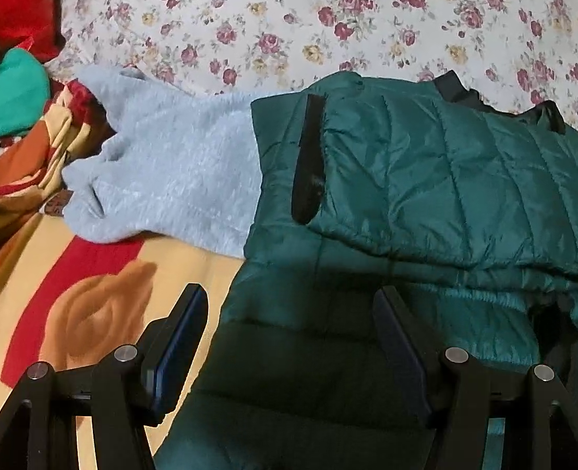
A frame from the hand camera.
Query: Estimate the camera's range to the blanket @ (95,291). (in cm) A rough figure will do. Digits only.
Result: 22
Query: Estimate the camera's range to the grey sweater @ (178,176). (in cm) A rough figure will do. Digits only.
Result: 25
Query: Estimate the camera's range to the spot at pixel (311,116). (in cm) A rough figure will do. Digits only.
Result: 22
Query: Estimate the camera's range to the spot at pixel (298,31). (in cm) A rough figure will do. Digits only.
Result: 33
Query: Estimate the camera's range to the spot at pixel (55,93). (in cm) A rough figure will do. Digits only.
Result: 33
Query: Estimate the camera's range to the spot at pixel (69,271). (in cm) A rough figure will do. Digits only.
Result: 23
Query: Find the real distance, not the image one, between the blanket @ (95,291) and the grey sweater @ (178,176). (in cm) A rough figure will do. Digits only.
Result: 12
